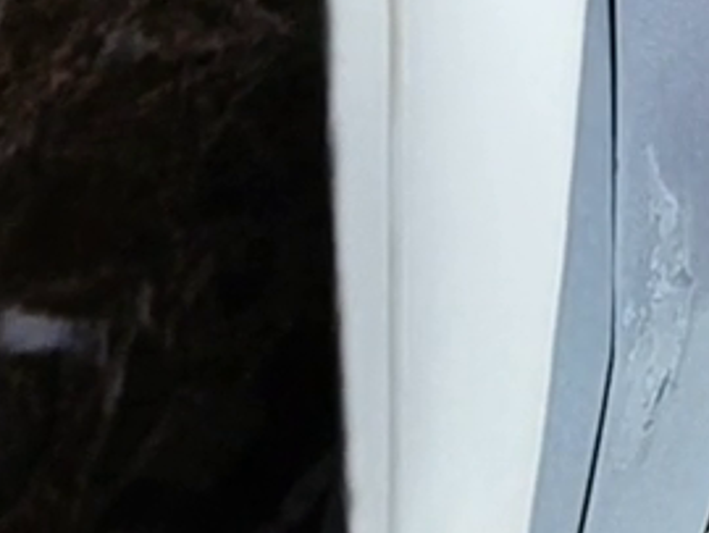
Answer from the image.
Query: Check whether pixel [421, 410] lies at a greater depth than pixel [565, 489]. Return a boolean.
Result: False
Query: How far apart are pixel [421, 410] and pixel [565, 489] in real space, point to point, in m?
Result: 0.064 metres
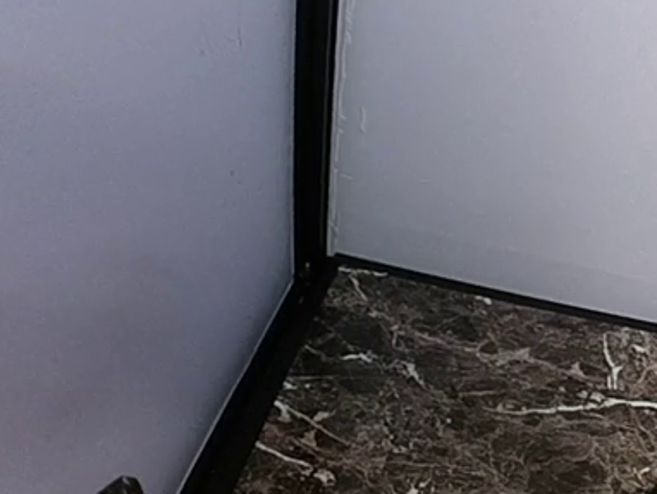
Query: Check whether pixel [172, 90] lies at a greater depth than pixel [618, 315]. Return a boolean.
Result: False
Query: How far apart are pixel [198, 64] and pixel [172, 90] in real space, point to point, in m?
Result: 0.031 metres
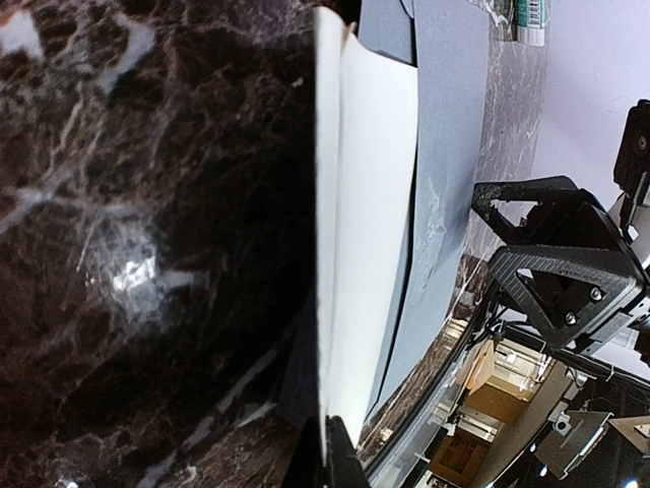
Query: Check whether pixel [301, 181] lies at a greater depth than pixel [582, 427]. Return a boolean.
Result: False
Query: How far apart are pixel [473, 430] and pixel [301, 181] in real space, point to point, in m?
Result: 6.007 metres
